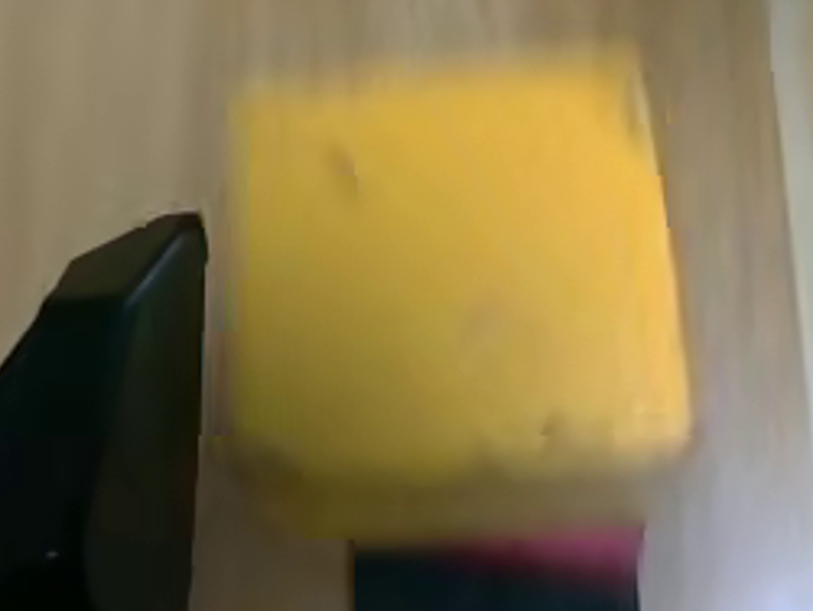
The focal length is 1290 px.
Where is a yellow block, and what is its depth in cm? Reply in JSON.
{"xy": [456, 258], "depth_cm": 14.9}
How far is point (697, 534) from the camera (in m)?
0.224
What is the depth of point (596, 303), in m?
0.146
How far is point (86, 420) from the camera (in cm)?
8.7
